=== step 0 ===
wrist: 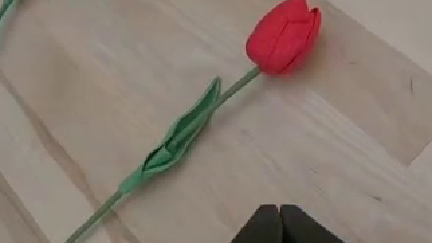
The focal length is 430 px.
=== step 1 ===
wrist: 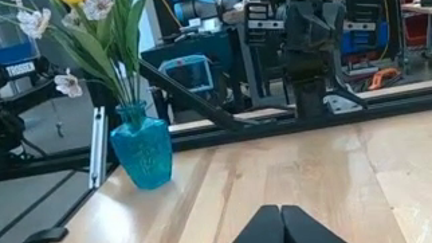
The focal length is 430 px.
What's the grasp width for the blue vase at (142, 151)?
0.078 m
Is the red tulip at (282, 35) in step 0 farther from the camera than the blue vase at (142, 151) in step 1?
no
